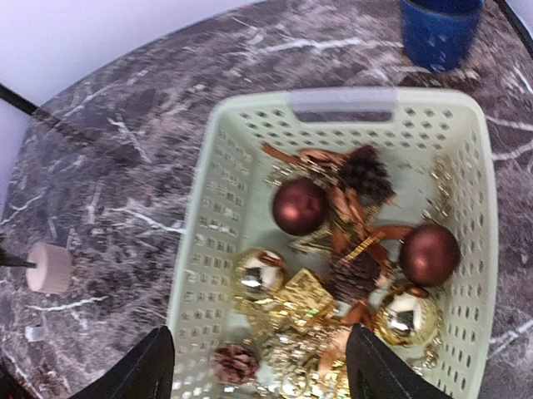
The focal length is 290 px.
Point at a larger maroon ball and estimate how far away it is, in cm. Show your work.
Position in the image: (301, 201)
Opposite edges: (299, 178), (299, 234)
Span in the image = 234 - 178 = 56 px
Actual span ~ 4.5 cm
Depth = focal length * actual span / span in the image = 290 * 4.5 / 56 = 23.3 cm
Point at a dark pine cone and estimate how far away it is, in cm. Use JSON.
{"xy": [236, 365], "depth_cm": 21.1}
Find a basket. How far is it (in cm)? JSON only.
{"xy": [428, 124], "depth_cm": 18.7}
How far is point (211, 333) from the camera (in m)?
0.228
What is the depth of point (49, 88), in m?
0.607
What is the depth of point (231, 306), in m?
0.255
